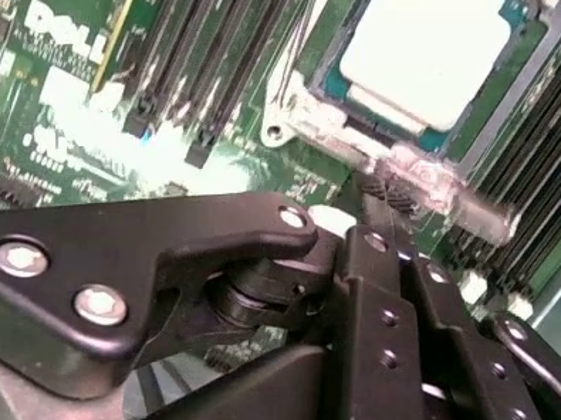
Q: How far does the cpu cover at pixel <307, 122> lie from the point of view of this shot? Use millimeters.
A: The range from the camera to the cpu cover at pixel <307, 122> is 187 mm.
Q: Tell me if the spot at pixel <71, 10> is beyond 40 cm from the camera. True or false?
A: False
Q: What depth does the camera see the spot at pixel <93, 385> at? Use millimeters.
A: Looking through the camera, the spot at pixel <93, 385> is about 69 mm away.
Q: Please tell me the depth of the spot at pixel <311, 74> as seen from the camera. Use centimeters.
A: The camera is separated from the spot at pixel <311, 74> by 18.3 cm.
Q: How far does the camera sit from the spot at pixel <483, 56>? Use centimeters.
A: The distance from the camera to the spot at pixel <483, 56> is 17.4 cm.
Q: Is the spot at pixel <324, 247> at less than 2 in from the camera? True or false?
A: False
